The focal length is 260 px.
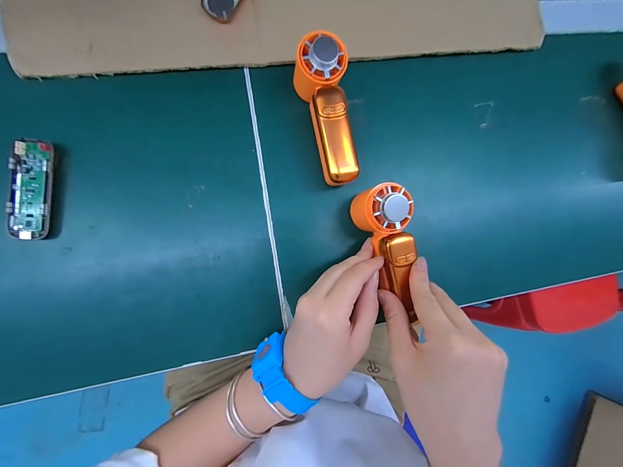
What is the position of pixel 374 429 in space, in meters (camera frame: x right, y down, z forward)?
(0.063, 0.198, 0.266)

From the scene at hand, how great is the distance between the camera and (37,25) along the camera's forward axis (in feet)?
0.74

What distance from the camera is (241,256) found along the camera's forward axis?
0.25m

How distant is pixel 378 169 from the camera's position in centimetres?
27.1

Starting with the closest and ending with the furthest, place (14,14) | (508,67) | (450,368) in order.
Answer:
(450,368) → (14,14) → (508,67)

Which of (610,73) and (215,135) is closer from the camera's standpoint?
(215,135)

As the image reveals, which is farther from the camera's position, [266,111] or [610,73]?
[610,73]

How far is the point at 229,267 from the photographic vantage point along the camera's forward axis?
9.87 inches

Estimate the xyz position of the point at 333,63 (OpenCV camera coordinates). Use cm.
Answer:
(1.9, -14.6, 22.6)

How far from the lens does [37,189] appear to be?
0.22m

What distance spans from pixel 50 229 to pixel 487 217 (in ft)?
1.41

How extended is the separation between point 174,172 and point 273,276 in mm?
135

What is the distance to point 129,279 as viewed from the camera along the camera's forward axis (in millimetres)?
234

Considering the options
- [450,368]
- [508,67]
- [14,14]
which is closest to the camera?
[450,368]

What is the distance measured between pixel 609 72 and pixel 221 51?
0.47 metres

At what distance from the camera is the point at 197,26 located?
248 millimetres

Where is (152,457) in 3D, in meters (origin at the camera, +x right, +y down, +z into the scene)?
(-0.134, 0.188, 0.222)

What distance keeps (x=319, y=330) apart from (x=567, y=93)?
0.41 m

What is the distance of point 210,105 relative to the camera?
0.26 meters

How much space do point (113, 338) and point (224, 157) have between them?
0.623 feet

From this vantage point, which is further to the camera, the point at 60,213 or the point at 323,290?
the point at 60,213

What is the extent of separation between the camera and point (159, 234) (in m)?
0.24

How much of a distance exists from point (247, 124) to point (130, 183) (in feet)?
0.39
